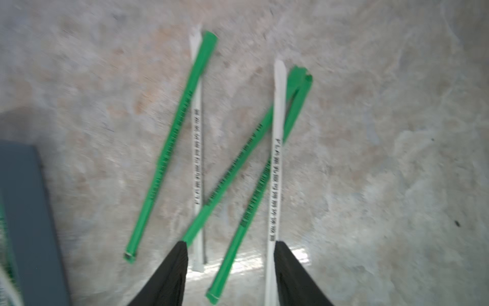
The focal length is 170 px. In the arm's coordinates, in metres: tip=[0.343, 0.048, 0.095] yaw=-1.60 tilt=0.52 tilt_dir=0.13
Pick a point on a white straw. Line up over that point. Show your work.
White straw: pixel (281, 71)
Going straight down, the gripper lands at: (242, 210)
Gap right in the picture ~ 0.038 m
Gap up in the picture ~ 0.132 m
Picture right, in the arm's axes = (cos(yaw), sin(yaw)) = (cos(-1.60), sin(-1.60)) = (-0.029, -1.000)
Picture up, in the arm's axes = (-sin(yaw), cos(yaw)) = (1.000, -0.029)
Move = gap right * picture right + gap up * picture up = 0.038 * (-0.029, -1.000) + 0.132 * (1.000, -0.029) = (0.131, -0.042) m
Target = tip + move = (0.343, 0.048) + (0.131, -0.042) = (0.474, 0.006) m
Distance to move = sqrt(0.131**2 + (-0.042)**2) = 0.138 m
Already lined up (within 0.02 m)? 0.138 >= 0.02, so no
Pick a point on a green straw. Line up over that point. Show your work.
Green straw: pixel (209, 40)
Going straight down, the gripper lands at: (242, 210)
Gap right in the picture ~ -0.034 m
Gap up in the picture ~ 0.161 m
Picture right, in the arm's axes = (cos(yaw), sin(yaw)) = (cos(-1.60), sin(-1.60)) = (-0.029, -1.000)
Picture up, in the arm's axes = (-sin(yaw), cos(yaw)) = (1.000, -0.029)
Move = gap right * picture right + gap up * picture up = -0.034 * (-0.029, -1.000) + 0.161 * (1.000, -0.029) = (0.162, 0.029) m
Target = tip + move = (0.343, 0.048) + (0.162, 0.029) = (0.505, 0.077) m
Distance to move = sqrt(0.162**2 + 0.029**2) = 0.165 m
Already lined up (within 0.02 m)? 0.165 >= 0.02, so no
